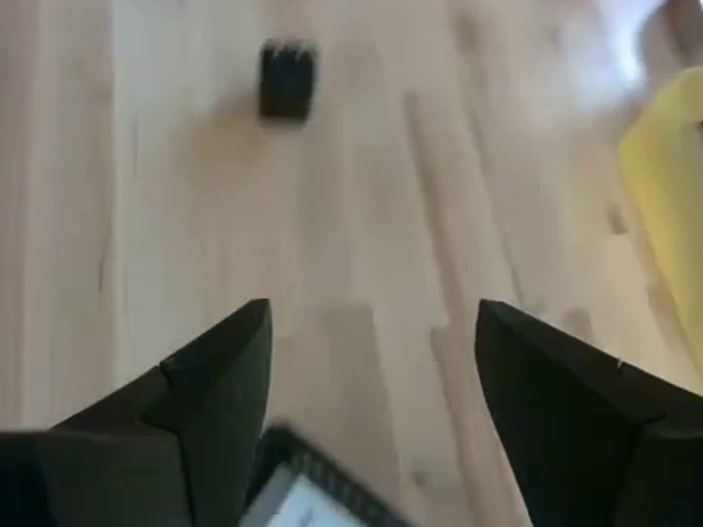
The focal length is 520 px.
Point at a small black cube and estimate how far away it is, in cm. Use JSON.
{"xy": [286, 57], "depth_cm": 28.4}
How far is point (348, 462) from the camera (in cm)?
25.8
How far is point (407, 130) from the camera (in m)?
0.33
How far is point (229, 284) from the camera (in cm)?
27.9
